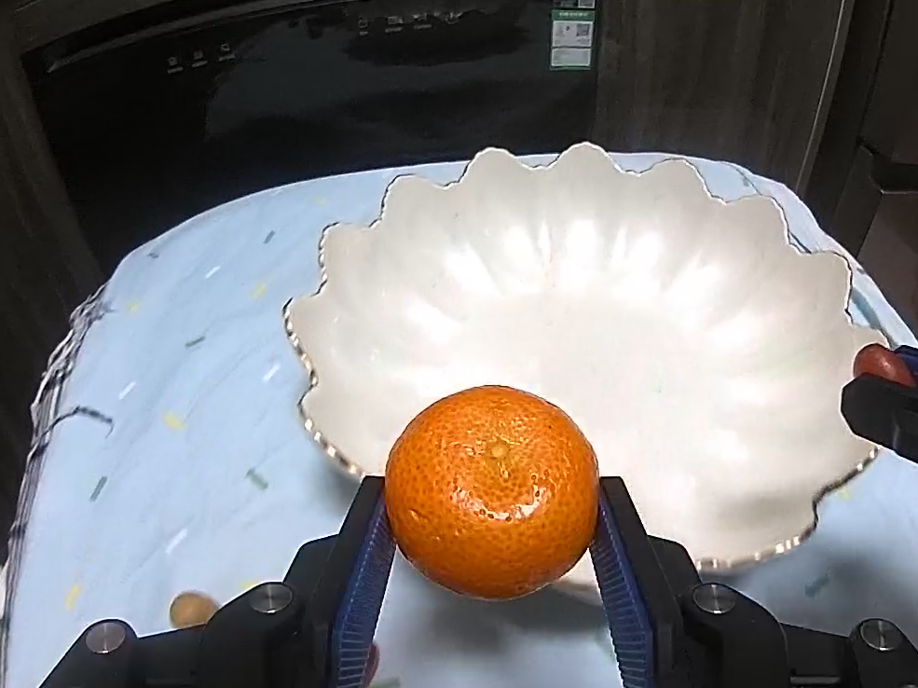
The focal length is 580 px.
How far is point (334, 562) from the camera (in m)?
0.087
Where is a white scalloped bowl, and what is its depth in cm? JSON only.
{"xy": [684, 308], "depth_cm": 33.0}
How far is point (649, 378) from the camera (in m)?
0.298
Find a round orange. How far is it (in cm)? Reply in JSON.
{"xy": [492, 489], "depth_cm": 9.9}
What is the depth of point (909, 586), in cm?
20.3
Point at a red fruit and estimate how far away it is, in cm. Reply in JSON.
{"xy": [881, 361], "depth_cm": 13.5}
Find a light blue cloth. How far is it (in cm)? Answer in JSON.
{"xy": [171, 383], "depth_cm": 29.8}
